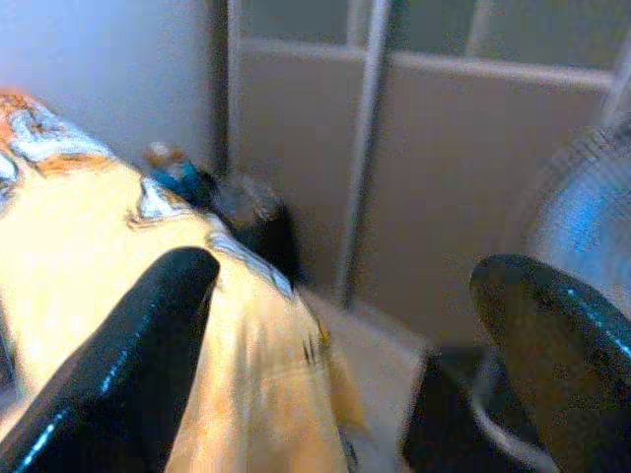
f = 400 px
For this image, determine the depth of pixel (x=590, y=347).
0.065 m
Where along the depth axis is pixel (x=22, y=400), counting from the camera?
0.268 m
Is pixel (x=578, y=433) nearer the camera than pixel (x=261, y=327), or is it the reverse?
pixel (x=578, y=433)
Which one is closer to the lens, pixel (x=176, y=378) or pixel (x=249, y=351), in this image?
pixel (x=176, y=378)
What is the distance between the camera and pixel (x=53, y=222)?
0.457 m
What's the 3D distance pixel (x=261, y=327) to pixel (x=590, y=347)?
0.344 m
